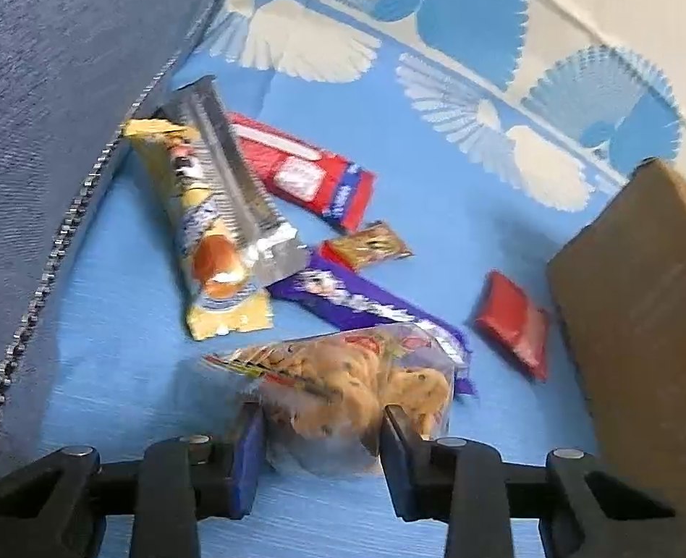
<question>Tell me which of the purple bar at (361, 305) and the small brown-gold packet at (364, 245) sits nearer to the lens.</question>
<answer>the purple bar</answer>
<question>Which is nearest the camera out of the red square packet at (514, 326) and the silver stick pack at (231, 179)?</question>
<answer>the silver stick pack</answer>
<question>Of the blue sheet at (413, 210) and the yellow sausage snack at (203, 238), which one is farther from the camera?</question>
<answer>the blue sheet</answer>
